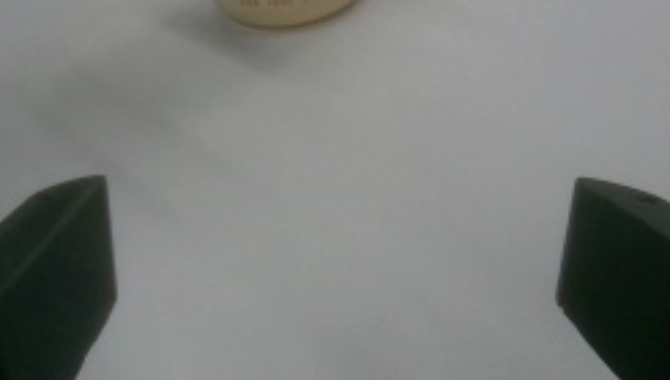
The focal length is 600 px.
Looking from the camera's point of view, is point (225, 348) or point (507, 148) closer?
point (225, 348)

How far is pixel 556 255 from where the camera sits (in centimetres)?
22.3

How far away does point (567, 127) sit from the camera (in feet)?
0.881

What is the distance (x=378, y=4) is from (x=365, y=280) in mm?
197

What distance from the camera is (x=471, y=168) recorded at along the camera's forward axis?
0.844 ft

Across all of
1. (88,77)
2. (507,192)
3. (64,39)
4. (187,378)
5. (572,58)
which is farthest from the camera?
(64,39)

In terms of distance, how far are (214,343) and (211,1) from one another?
24.9 centimetres

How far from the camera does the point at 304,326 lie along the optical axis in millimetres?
211

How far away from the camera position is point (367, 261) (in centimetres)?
22.9

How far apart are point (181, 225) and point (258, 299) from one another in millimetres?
52

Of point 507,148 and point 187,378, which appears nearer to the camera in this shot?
point 187,378

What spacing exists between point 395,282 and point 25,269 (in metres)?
0.164

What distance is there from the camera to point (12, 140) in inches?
11.78

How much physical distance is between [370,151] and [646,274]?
7.49 inches

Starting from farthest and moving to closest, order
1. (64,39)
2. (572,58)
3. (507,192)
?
(64,39) → (572,58) → (507,192)

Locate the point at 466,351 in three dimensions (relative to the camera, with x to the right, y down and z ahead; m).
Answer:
(0.042, 0.053, 0.201)

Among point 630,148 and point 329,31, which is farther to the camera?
point 329,31

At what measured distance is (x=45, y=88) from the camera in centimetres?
32.9

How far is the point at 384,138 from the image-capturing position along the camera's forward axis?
0.901 feet

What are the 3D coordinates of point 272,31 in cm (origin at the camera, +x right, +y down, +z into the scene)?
(-3.8, -9.4, 34.7)

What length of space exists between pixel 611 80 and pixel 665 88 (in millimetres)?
22

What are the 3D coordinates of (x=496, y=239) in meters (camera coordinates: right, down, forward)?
(0.060, 0.018, 0.231)

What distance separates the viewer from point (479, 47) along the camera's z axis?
31.6cm
